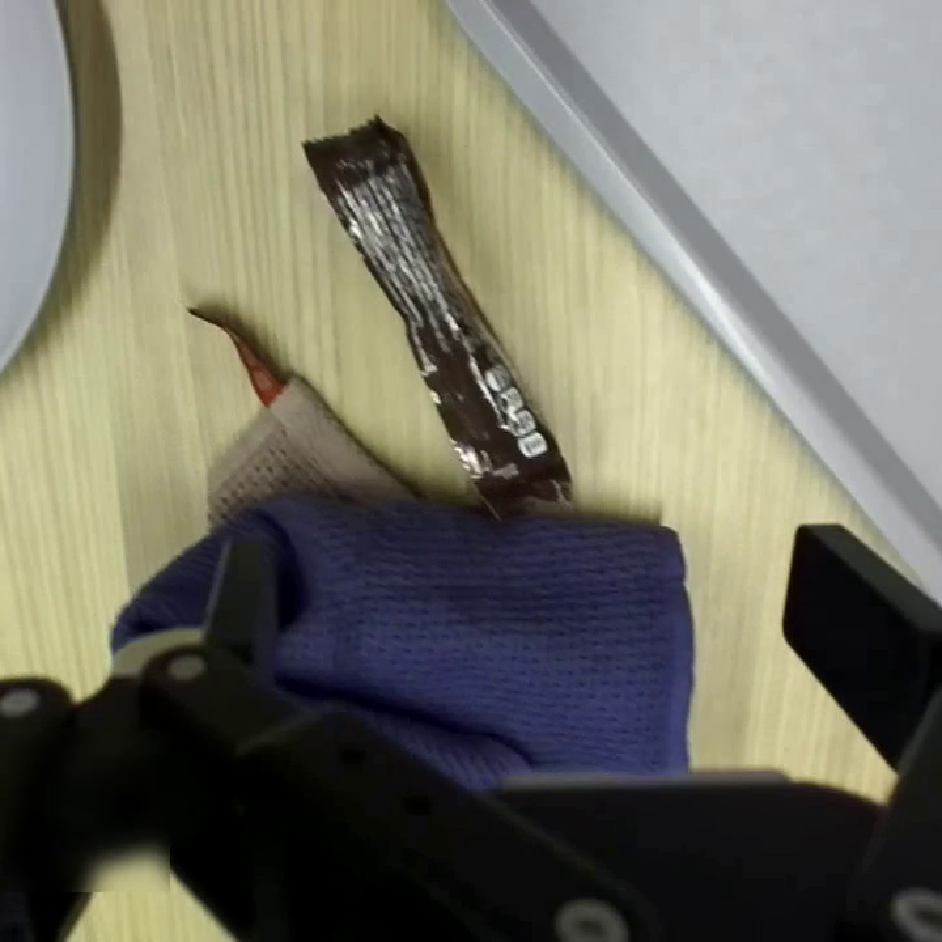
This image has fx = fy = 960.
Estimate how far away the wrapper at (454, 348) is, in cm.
30.6
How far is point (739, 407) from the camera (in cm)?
31.9
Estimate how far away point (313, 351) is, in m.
0.335
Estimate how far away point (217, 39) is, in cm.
30.4
